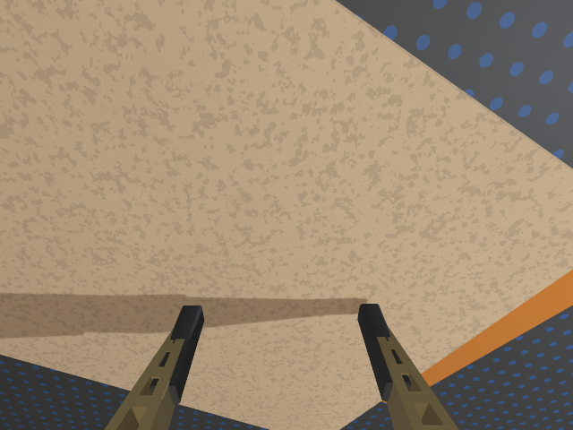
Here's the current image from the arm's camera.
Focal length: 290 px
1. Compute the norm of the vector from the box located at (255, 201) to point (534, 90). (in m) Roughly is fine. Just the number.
0.15
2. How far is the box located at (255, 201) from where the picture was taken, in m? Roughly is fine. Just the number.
0.11
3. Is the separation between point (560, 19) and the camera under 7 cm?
no
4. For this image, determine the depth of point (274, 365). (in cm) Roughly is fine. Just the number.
16
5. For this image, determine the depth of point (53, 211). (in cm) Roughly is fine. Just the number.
11
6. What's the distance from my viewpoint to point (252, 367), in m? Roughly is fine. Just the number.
0.17
